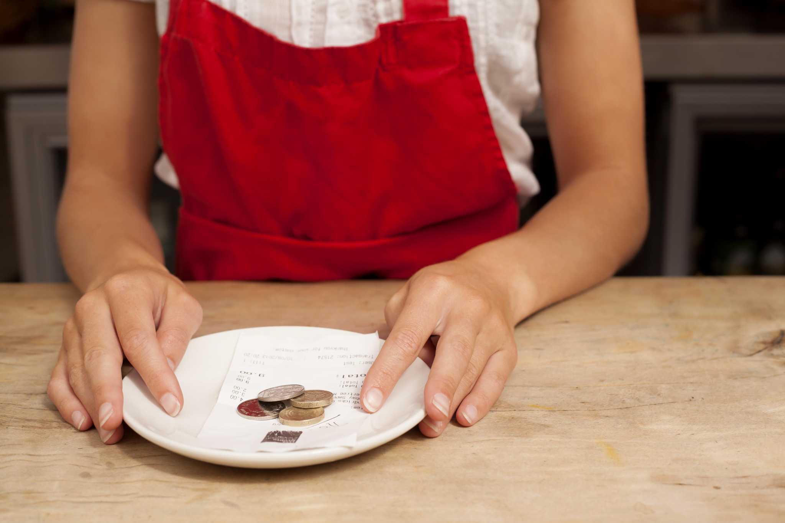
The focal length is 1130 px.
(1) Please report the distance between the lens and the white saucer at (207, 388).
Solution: Its depth is about 25.3 inches.
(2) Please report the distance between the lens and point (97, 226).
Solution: Its depth is about 33.5 inches.
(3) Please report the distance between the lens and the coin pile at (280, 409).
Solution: Its depth is about 24.2 inches.
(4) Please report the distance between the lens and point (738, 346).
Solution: Its depth is about 28.3 inches.
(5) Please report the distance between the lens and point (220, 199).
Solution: Its depth is about 35.5 inches.
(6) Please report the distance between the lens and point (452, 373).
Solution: Its depth is about 24.3 inches.
